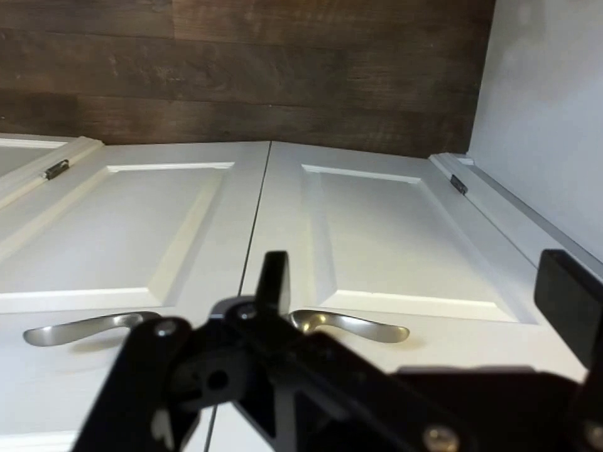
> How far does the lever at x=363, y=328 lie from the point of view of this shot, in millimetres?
461 millimetres
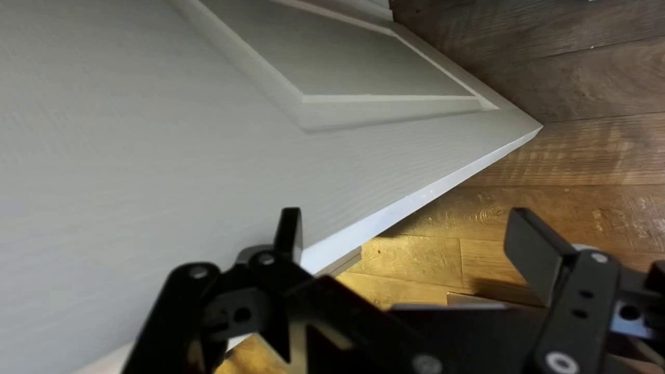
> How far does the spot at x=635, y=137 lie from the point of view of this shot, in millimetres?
835 millimetres
